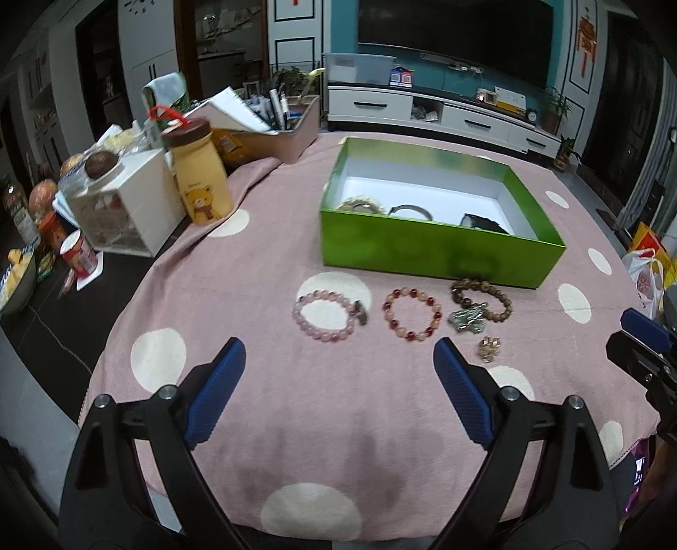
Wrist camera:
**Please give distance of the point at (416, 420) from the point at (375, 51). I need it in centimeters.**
223.9 centimeters or so.

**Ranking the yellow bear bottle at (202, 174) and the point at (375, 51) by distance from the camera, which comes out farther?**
Probably the point at (375, 51).

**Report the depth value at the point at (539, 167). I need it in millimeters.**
Estimated at 539 millimeters.

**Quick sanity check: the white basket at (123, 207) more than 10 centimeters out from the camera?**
yep

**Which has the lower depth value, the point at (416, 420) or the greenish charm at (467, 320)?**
The point at (416, 420) is closest.

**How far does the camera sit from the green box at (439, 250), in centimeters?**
Its depth is about 24.1 centimeters.

